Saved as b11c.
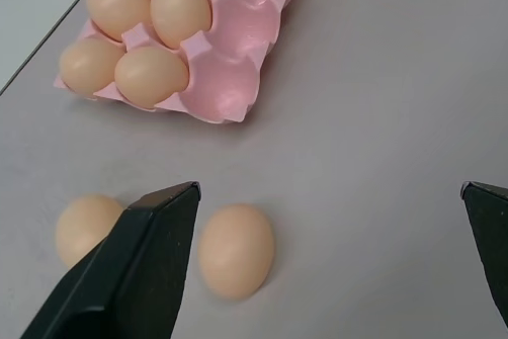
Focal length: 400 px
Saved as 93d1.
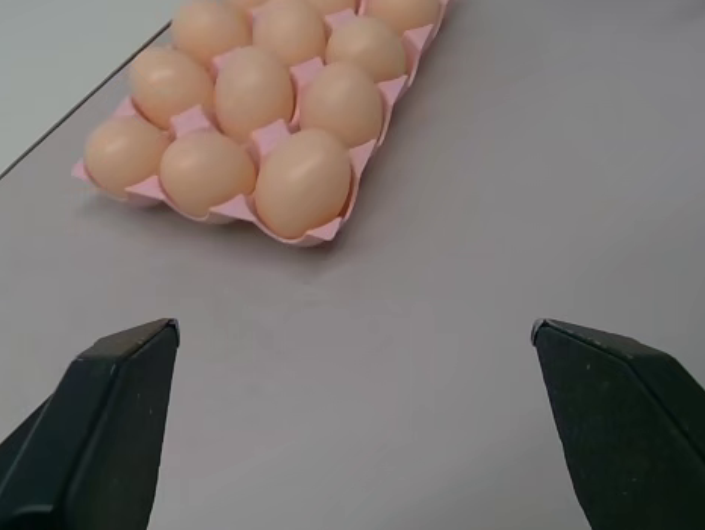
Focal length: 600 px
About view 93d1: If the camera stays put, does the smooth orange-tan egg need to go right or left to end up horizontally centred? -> Right
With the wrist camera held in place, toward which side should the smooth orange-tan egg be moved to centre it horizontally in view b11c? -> Right
